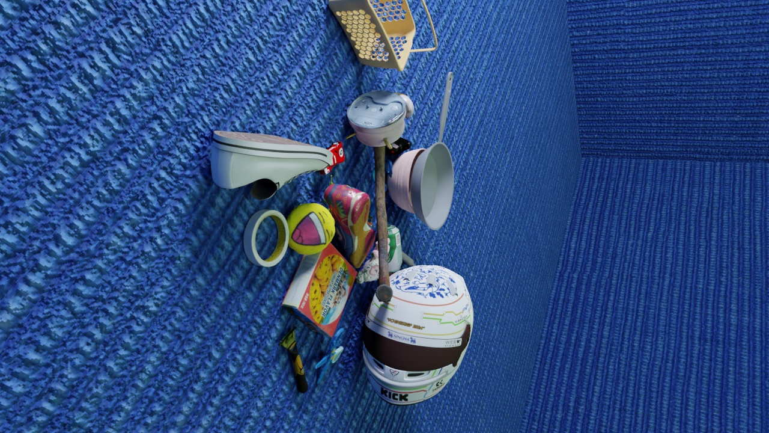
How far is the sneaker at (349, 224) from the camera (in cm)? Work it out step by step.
Edges: (339, 184), (359, 268)
True span across the line of sight ≈ 17.0 cm
Apparent span = √((359 − 339)² + (268 − 184)²) = 86 px
Focal length ≈ 550 px
Distance from the camera = focal length × true span / apparent span = 550 × 17.0 / 86 = 108.7 cm
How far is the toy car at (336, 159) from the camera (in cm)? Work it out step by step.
Edges: (338, 141), (326, 174)
True span across the line of sight ≈ 6.7 cm
Apparent span = √((338 − 326)² + (174 − 141)²) = 35 px
Distance from the camera = focal length × true span / apparent span = 550 × 6.7 / 35 = 105.3 cm
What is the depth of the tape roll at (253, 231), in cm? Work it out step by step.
Edges: (265, 209), (265, 267)
True span across the line of sight ≈ 9.4 cm
Apparent span = 267 − 209 = 58 px
Distance from the camera = focal length × true span / apparent span = 550 × 9.4 / 58 = 89.1 cm
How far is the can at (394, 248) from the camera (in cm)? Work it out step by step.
Edges: (393, 225), (394, 272)
True span across the line of sight ≈ 10.7 cm
Apparent span = √((394 − 393)² + (272 − 225)²) = 47 px
Distance from the camera = focal length × true span / apparent span = 550 × 10.7 / 47 = 125.2 cm
